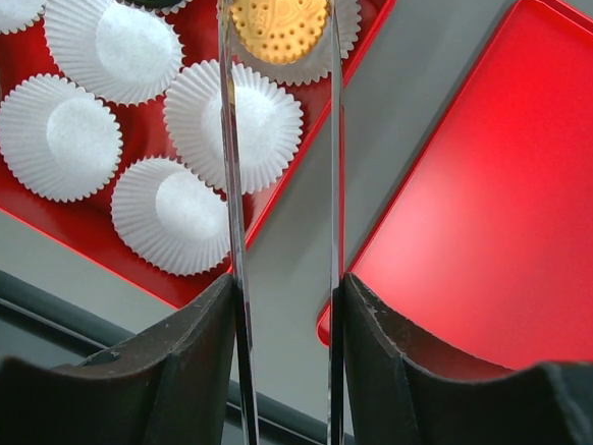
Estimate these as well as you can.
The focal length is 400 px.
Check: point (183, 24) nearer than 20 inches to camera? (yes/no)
yes
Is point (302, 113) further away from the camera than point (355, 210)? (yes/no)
no
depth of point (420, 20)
9.1 inches
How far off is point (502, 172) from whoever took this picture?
9.7 inches
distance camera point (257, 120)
9.3 inches
